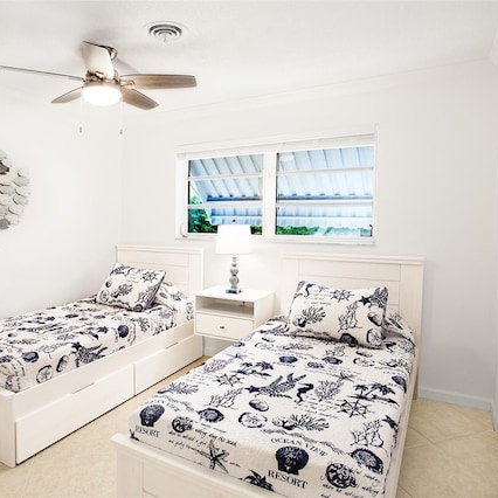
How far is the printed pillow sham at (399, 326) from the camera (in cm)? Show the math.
Endpoints: (384, 324), (415, 339)
Real size: about 24.3 cm
Apparent size = sqrt((415 - 384)^2 + (339 - 324)^2) = 34 px
Focal length: about 390 px
Depth = focal length * real size / apparent size = 390 * 24.3 / 34 = 278.7 cm
